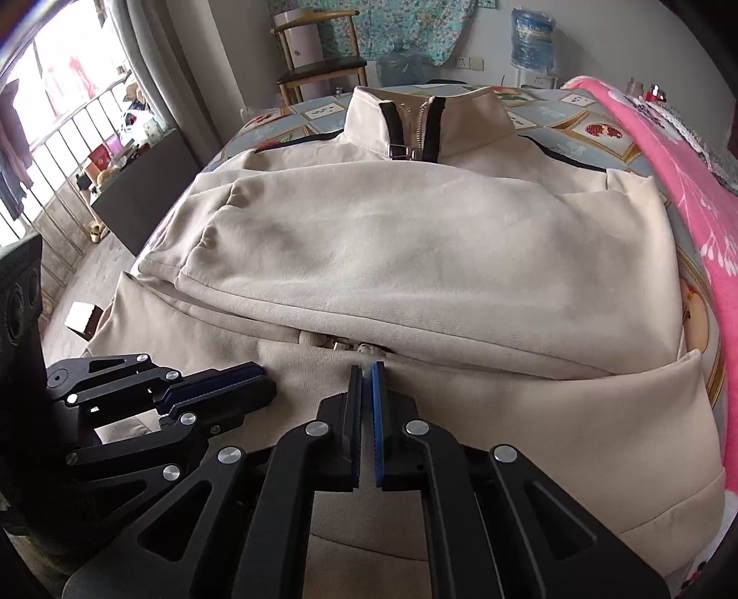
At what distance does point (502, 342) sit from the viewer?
11.2cm

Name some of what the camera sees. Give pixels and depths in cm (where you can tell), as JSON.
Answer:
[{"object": "cream zip-up jacket", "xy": [415, 254], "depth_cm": 16.7}, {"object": "window railing", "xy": [60, 152]}]

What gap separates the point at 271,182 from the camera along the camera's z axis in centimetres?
23.2

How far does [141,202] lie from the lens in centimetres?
99.3

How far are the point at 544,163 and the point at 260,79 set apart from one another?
170.4 cm

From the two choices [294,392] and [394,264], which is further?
[394,264]

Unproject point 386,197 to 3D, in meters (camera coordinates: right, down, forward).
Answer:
(0.016, -0.081, 0.203)

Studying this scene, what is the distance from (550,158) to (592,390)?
25.0 cm

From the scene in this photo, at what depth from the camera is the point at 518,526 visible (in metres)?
0.041

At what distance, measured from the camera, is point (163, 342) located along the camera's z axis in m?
0.164

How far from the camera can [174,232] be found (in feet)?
0.742

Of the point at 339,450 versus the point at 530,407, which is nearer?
the point at 339,450

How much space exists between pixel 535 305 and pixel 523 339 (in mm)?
31

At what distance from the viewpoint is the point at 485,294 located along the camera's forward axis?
0.141 metres

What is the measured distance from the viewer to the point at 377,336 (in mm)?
127

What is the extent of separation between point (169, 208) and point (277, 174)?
1.349 meters

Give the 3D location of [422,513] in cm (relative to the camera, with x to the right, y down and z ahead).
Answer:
(2.4, 8.8, 9.4)

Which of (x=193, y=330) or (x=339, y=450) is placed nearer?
(x=339, y=450)
